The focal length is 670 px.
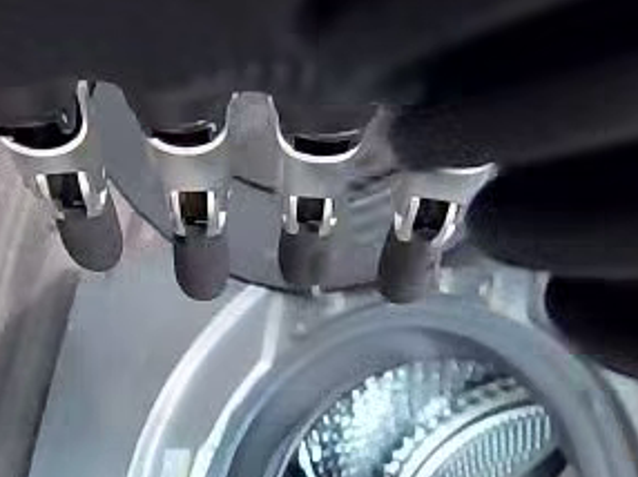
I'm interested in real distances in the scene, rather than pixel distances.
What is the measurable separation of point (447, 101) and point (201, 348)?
57.6 cm

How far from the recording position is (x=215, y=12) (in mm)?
73

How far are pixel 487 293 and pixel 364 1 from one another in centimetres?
43.8

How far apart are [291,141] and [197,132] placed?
16 mm

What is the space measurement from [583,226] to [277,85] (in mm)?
38

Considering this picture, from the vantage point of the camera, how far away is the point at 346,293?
21.67 inches

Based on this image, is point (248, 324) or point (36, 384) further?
point (36, 384)

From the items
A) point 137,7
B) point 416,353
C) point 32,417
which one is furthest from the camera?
point 32,417

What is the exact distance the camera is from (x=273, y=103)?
93mm

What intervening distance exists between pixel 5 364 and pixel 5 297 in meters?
0.074

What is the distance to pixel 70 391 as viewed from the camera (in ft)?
2.365

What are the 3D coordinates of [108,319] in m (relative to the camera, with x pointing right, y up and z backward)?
(-0.230, -0.090, -0.736)

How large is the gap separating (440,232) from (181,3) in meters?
0.069

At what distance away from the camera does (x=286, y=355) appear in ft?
1.882

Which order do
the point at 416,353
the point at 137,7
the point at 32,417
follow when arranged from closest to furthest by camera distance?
the point at 137,7, the point at 416,353, the point at 32,417

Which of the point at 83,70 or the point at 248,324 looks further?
the point at 248,324

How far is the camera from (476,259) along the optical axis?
501 mm

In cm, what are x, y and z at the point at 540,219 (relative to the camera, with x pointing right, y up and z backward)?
(2.4, 0.2, -7.3)

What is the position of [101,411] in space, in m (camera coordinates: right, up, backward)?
(-0.223, -0.176, -0.671)

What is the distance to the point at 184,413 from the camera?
1.989 ft

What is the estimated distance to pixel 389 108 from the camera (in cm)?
7.7

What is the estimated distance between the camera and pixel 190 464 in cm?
57.9

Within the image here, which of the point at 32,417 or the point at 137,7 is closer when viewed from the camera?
the point at 137,7
